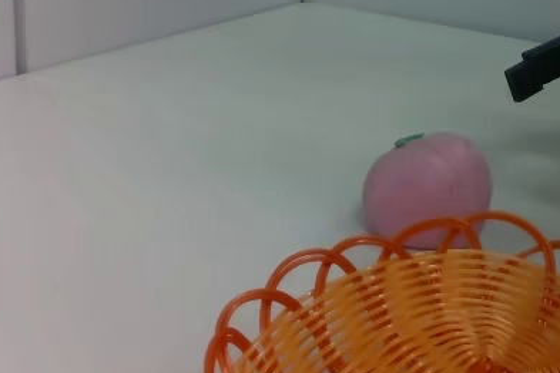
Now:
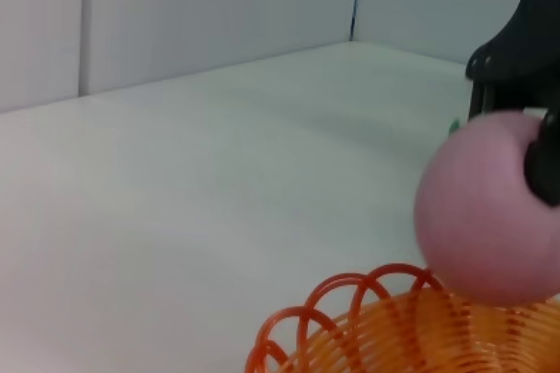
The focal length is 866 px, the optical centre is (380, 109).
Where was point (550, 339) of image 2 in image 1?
[524, 301]
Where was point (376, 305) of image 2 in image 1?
[342, 280]
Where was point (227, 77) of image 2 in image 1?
[174, 47]
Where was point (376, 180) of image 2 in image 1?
[336, 146]
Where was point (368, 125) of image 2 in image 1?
[324, 90]
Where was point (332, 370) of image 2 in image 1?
[299, 353]
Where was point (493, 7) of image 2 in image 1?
out of view
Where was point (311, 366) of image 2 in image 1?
[276, 350]
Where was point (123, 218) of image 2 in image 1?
[69, 202]
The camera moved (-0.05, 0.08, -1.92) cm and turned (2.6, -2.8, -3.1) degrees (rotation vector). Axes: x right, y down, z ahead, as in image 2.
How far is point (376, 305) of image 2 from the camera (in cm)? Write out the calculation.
In image 1: (342, 280)
Lens distortion: small
Corrected for the turn = (342, 280) rotated by (-2.6, 2.8, 3.1) degrees = (374, 320)
Shift in y = 320 − 305 = 15 px
Pixels from centre = 320 − 109 = 211 px
Depth = (focal length × move down − pixels from centre × move ahead) / shift = (866 × 0.08 − 211 × (-1.92)) / 15 = (69.28 − (-405.12)) / 15 = 474.4 / 15 = 31.6 cm
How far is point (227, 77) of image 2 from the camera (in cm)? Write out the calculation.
In image 1: (174, 47)
Lens distortion: small
Corrected for the turn = (174, 47) rotated by (-2.6, 2.8, 3.1) degrees = (221, 77)
Shift in x = 221 − 227 = -6 px, too small to triangulate
Depth by eye ≈ 71.0 cm
